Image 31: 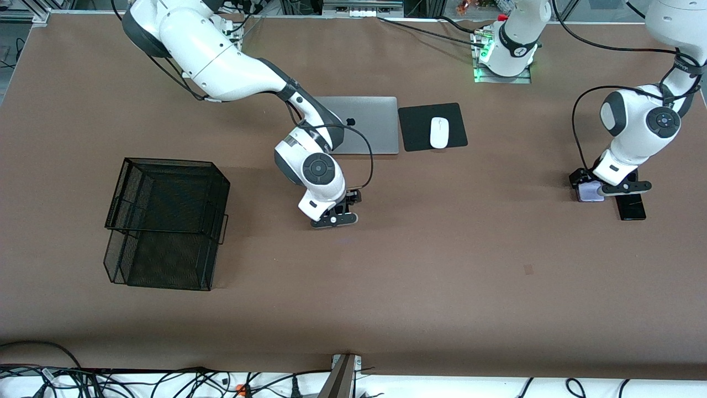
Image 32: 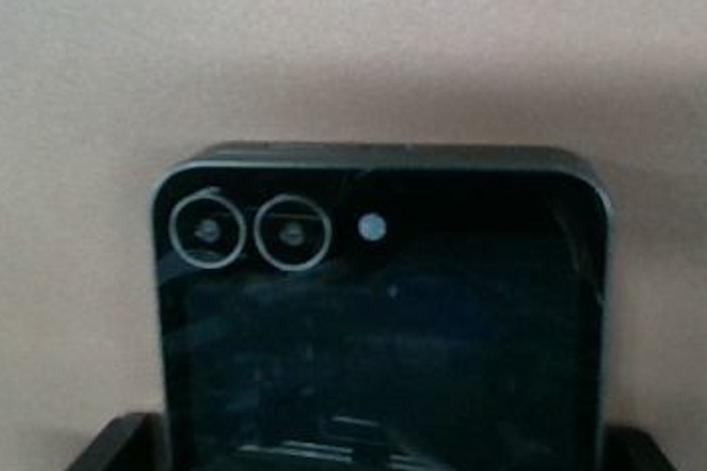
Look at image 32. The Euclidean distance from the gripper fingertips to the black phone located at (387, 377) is 0.049 m.
